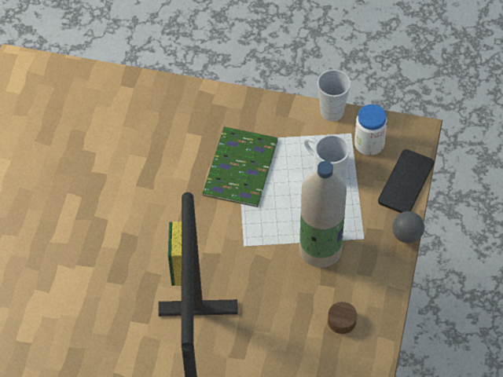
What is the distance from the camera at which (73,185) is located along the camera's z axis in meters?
3.072

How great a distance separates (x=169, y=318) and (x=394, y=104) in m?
1.594

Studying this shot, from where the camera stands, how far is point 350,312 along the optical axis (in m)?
2.871

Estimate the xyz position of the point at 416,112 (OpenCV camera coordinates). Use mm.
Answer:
(492, -225, 4271)

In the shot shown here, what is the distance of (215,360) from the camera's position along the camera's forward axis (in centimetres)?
284.9

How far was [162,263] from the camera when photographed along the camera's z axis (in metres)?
2.968

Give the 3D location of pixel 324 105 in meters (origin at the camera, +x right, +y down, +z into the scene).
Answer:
(0.157, -0.179, 3.105)

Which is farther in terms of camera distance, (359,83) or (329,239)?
(359,83)

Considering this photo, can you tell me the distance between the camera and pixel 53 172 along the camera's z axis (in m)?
3.091

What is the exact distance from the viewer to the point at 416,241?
2.963 metres

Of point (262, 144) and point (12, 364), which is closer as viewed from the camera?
point (12, 364)

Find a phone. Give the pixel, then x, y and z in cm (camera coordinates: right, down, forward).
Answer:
(405,181), at (32.9, -1.4, 305.8)

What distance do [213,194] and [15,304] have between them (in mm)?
474

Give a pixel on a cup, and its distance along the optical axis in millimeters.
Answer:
[333, 93], 3151 millimeters

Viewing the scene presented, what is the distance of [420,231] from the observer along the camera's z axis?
2946 millimetres

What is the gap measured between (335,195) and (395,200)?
12.42 inches

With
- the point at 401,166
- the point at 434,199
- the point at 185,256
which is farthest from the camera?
the point at 434,199

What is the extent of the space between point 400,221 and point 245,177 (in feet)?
1.156

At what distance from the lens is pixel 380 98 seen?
14.109ft
